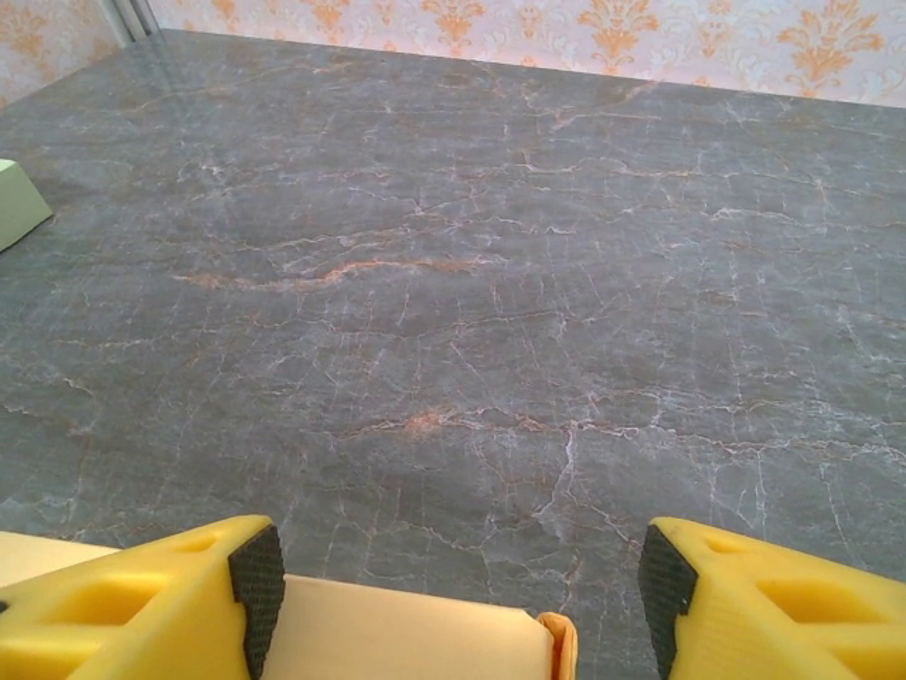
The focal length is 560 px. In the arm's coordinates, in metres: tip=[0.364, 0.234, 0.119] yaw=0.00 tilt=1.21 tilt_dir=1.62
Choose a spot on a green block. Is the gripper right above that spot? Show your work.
Green block: at (23, 208)
Where the gripper would land: below the picture
Gap right in the picture ≈ -0.298 m
Gap up in the picture ≈ 0.267 m
Picture right, in the arm's axes = (cos(yaw), sin(yaw)) = (cos(0.00), sin(0.00)) = (1.000, 0.000)
Picture up, in the arm's axes = (-sin(yaw), cos(yaw)) = (0.000, 1.000)
Move = gap right * picture right + gap up * picture up = -0.298 * (1.000, 0.000) + 0.267 * (0.000, 1.000) = (-0.298, 0.267) m
Target = tip + move = (0.364, 0.234) + (-0.298, 0.267) = (0.066, 0.501) m
Length of the move = sqrt((-0.298)^2 + 0.267^2) = 0.400 m
Lined up (within 0.02 m)? 0.400 >= 0.02, so no
